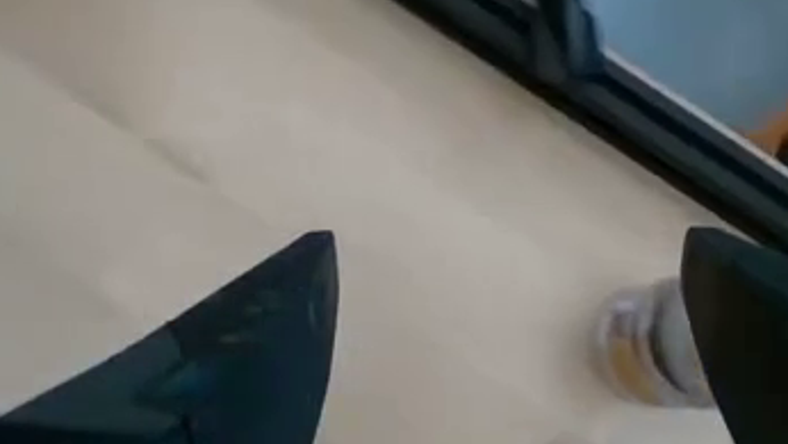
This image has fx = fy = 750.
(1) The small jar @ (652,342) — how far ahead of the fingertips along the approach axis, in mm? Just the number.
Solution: 104
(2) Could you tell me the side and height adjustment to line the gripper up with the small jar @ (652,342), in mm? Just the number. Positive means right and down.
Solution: [59, 86]
